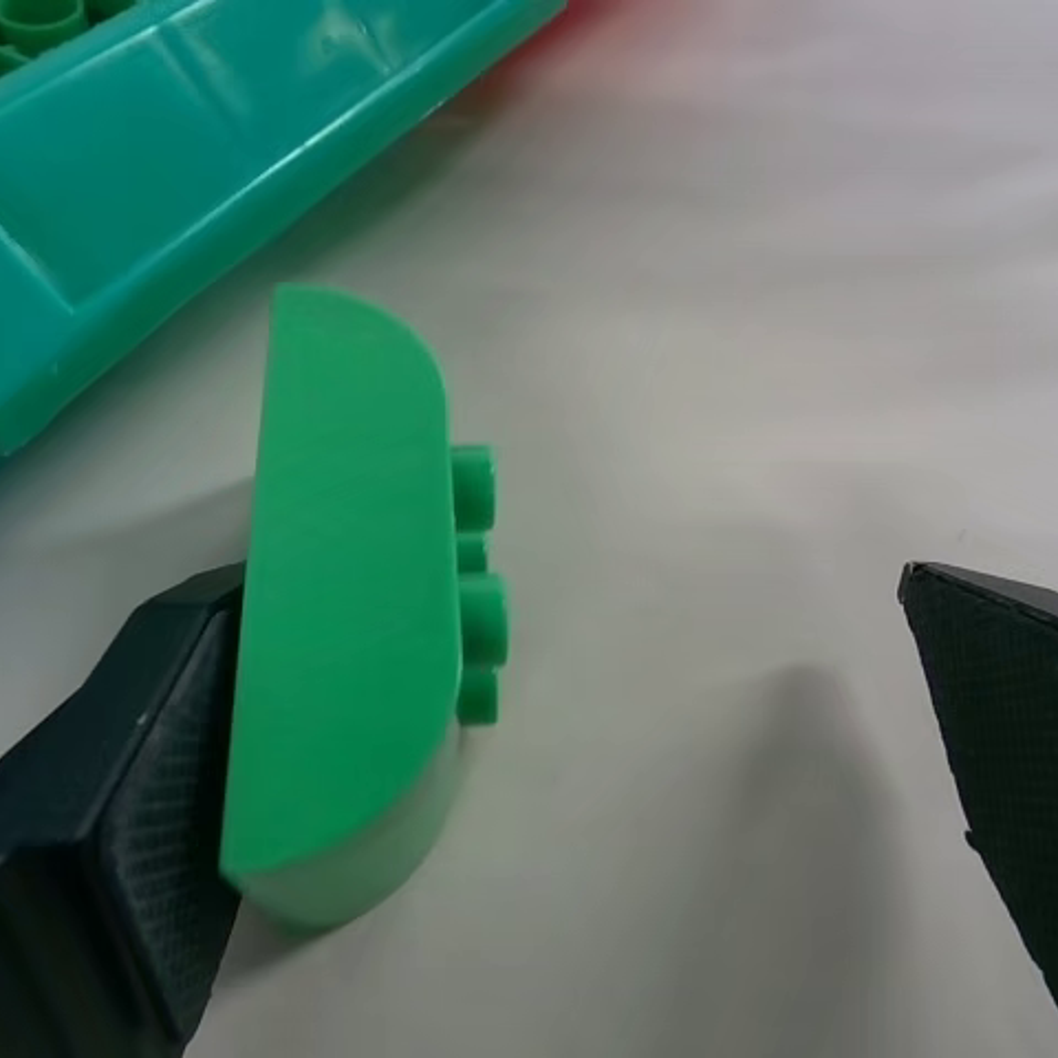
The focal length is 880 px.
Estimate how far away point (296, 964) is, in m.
0.086
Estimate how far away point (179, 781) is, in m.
0.064
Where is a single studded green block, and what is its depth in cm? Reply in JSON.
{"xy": [344, 616], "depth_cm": 7.4}
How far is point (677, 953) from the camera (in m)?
0.090
